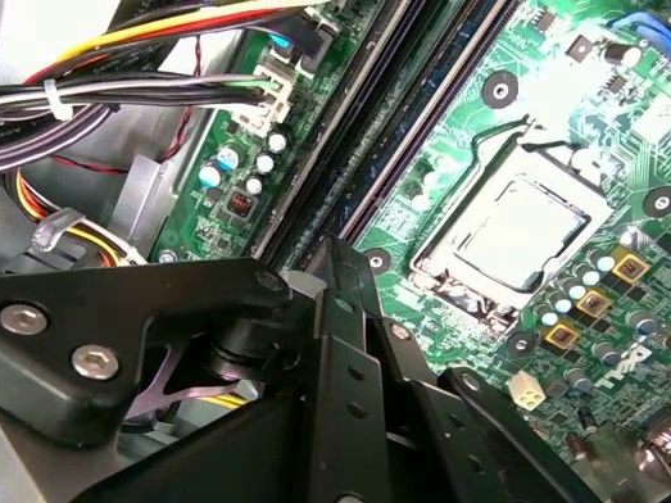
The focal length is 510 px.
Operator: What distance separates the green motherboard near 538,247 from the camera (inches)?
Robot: I'd say 7.5 in.
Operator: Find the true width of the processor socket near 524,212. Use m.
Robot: 0.052 m wide.
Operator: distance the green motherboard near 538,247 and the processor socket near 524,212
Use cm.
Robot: It's about 1.6 cm.
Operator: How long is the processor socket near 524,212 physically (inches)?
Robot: 2.9 in, roughly.
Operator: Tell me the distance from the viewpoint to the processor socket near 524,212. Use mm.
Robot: 186 mm or so.
